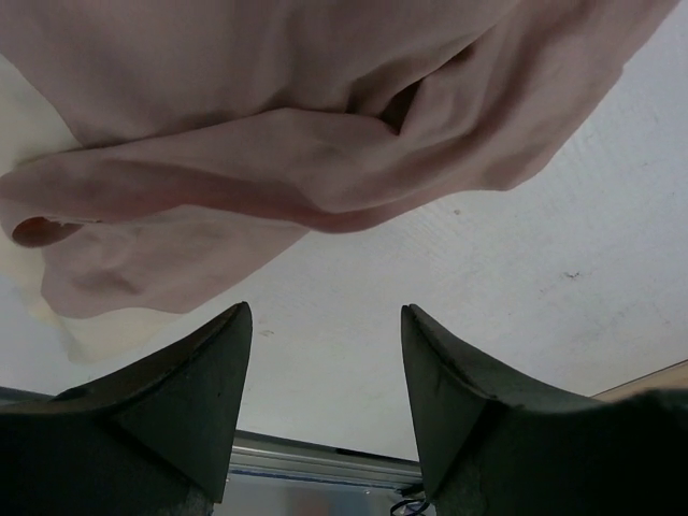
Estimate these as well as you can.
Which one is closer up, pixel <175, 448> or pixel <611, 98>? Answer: In the comparison between pixel <175, 448> and pixel <611, 98>, the closer to the camera is pixel <175, 448>.
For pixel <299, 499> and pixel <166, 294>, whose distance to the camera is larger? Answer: Looking at pixel <299, 499> and pixel <166, 294>, the one further back is pixel <299, 499>.
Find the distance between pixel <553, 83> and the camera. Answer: Seen from the camera, pixel <553, 83> lies at a depth of 13.6 cm.
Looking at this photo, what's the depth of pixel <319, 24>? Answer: The distance between the camera and pixel <319, 24> comes out to 11.9 cm.
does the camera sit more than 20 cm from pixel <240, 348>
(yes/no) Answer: No
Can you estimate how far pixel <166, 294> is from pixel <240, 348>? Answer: The 3D distance between pixel <240, 348> and pixel <166, 294> comes to 8.9 cm.
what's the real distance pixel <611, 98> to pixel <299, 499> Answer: The direct distance between pixel <611, 98> and pixel <299, 499> works out to 61.5 cm.
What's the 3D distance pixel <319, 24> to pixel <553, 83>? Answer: The distance of pixel <319, 24> from pixel <553, 83> is about 7.7 cm.
